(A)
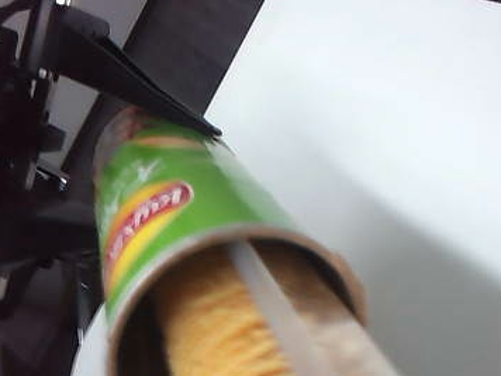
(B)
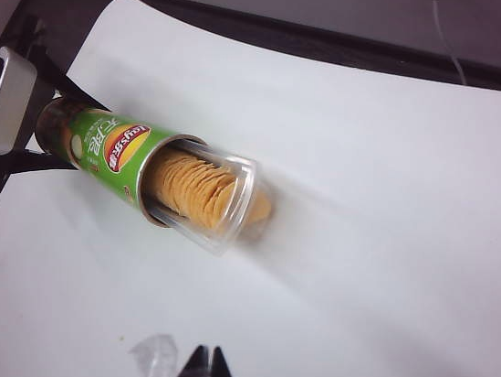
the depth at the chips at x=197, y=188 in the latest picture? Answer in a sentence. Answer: The camera is separated from the chips at x=197, y=188 in the latest picture by 269 mm.
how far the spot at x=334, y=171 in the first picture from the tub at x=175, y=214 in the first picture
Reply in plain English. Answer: Straight-line distance, the spot at x=334, y=171 in the first picture to the tub at x=175, y=214 in the first picture: 237 mm.
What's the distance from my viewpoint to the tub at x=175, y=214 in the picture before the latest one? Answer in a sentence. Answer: The tub at x=175, y=214 in the picture before the latest one lies at roughly 183 mm from the camera.
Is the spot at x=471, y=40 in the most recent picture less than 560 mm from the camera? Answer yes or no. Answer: No.
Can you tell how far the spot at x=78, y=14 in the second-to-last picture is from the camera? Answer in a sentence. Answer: Along the camera's viewing axis, the spot at x=78, y=14 in the second-to-last picture is 306 mm out.
